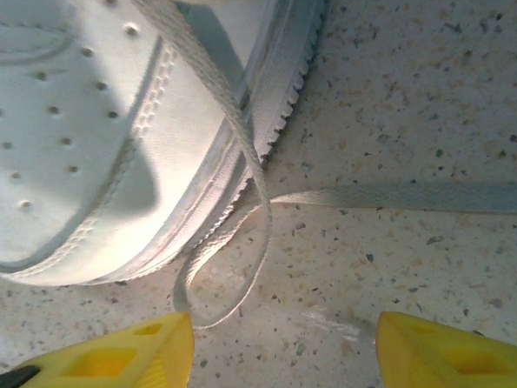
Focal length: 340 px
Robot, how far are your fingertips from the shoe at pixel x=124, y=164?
60mm

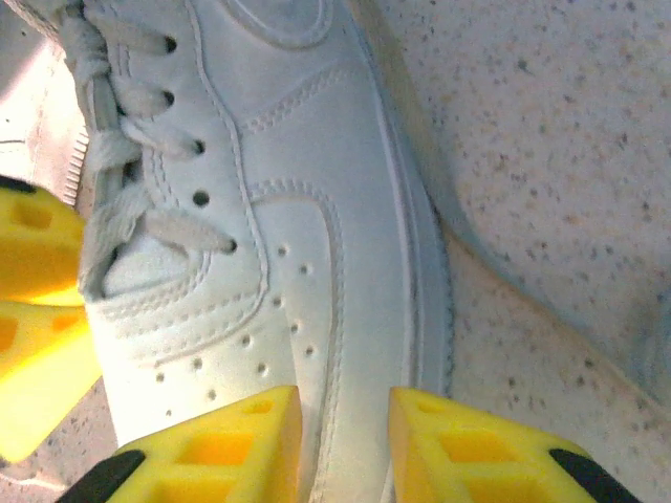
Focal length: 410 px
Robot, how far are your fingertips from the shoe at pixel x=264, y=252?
40mm

